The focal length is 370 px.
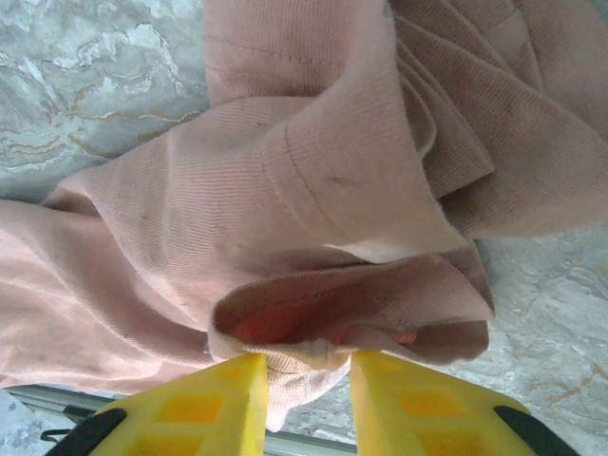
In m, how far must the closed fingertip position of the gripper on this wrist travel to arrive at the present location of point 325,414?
0.162

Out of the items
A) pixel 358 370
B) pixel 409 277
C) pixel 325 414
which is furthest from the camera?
pixel 325 414

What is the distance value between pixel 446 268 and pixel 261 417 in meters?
0.064

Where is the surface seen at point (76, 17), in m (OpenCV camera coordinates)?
(-0.074, -0.068, 0.119)

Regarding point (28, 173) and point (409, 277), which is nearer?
point (409, 277)

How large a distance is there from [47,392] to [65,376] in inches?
14.65

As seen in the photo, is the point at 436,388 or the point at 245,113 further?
the point at 245,113

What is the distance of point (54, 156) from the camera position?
6.66 inches

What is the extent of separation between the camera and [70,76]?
0.135 m

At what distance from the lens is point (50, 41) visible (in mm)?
129

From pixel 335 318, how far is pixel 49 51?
13.7cm

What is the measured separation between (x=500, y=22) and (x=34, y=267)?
9.79 inches

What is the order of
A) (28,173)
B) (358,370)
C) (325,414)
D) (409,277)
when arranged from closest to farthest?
(358,370), (409,277), (28,173), (325,414)

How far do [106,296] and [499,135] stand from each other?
162 mm

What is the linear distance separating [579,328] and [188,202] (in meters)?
0.129

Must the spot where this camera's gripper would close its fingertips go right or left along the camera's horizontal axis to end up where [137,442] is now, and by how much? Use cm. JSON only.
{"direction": "left", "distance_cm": 2.7}

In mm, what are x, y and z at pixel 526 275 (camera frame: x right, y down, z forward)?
(70, 15, 116)

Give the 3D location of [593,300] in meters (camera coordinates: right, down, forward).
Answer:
(0.089, 0.022, 0.113)

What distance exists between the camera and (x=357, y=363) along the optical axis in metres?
0.084

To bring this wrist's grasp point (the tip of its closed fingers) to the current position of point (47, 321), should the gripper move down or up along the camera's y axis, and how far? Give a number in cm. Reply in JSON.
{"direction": "down", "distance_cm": 2.9}

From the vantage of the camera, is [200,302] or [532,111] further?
[200,302]

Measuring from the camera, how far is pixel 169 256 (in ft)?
0.343

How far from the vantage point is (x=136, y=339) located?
162 millimetres

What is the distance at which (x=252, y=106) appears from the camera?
0.318 ft

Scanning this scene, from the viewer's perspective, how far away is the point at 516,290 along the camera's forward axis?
0.121 metres

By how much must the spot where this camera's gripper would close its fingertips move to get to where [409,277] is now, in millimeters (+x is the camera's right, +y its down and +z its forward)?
(30, -21, 16)

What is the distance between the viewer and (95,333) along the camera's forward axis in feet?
0.774
